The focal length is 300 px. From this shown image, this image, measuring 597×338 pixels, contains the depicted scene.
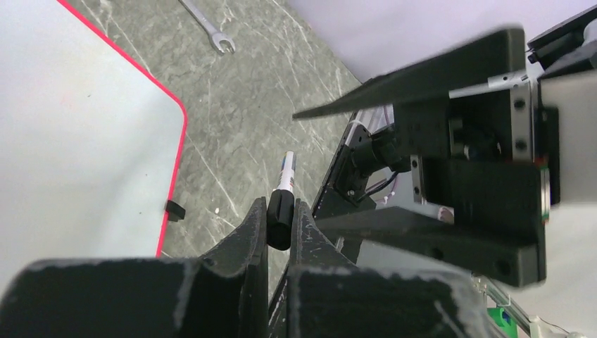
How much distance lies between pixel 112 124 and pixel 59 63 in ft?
0.212

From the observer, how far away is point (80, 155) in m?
0.259

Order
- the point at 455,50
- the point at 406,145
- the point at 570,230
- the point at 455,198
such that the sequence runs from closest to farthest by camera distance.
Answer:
the point at 455,50 < the point at 455,198 < the point at 406,145 < the point at 570,230

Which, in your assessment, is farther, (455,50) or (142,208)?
(142,208)

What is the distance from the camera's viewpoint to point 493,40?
133 millimetres

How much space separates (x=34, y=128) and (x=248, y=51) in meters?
0.397

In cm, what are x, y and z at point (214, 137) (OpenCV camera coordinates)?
(-12.5, -5.0, 45.5)

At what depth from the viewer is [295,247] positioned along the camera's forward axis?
87 mm

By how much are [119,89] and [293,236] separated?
0.294m

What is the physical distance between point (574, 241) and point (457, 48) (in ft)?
5.014

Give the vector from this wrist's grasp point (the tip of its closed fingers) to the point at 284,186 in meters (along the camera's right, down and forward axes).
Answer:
(-0.001, -0.009, 0.013)

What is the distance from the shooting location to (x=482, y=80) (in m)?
0.141

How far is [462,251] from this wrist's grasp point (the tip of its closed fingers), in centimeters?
9.8

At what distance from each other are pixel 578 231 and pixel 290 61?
132.2cm

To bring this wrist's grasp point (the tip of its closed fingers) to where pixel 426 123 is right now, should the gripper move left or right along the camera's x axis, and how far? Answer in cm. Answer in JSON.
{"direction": "right", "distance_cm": 8.9}

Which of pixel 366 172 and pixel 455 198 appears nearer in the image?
pixel 455 198

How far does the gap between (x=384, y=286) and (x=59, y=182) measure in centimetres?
28.9

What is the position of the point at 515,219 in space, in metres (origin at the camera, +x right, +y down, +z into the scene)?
(0.109, 0.024, 0.151)

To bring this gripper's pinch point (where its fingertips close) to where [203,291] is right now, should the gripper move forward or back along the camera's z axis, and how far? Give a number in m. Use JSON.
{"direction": "back", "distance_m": 0.109}

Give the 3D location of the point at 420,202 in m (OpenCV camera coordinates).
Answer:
(0.089, 0.023, 0.220)

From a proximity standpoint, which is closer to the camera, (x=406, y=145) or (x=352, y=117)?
(x=406, y=145)

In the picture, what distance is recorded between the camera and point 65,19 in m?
0.261

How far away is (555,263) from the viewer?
1334mm

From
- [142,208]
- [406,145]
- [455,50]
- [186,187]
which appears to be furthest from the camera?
[186,187]

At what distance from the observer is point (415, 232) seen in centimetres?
17.6

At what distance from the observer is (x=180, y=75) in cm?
45.6

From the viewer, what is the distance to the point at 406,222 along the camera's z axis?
0.622 feet
